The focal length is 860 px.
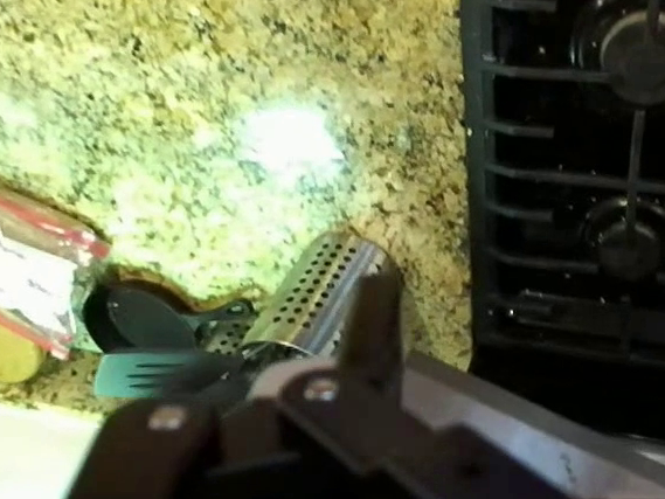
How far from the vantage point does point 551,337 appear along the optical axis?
890mm

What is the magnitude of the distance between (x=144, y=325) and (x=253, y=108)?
0.361 m

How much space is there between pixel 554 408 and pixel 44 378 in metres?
0.655

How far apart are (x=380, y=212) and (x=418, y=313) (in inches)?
5.35

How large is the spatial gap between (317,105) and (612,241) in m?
0.317

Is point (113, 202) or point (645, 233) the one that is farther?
point (113, 202)

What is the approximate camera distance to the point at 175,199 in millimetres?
996

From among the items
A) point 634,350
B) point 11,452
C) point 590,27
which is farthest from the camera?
point 11,452

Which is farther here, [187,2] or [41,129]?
[41,129]

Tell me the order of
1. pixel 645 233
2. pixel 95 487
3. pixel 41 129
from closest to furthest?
pixel 95 487
pixel 645 233
pixel 41 129

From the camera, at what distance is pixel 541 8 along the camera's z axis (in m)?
0.688

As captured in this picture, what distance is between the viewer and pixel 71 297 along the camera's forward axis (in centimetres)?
106.7

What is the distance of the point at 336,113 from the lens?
2.776 feet

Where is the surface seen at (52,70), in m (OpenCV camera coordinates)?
(-0.286, -0.187, 0.955)

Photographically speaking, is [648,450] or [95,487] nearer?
[95,487]

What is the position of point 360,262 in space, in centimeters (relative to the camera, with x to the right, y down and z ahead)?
(3.1, 1.3, 89.8)

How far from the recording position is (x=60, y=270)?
105.8cm

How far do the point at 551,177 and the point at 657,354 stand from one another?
23.0cm

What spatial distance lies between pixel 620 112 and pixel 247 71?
36.3 centimetres

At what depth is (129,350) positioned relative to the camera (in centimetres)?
115.4

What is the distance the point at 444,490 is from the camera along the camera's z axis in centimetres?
8.8

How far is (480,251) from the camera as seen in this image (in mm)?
864

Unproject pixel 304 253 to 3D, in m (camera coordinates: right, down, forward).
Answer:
(-0.027, 0.004, 0.937)
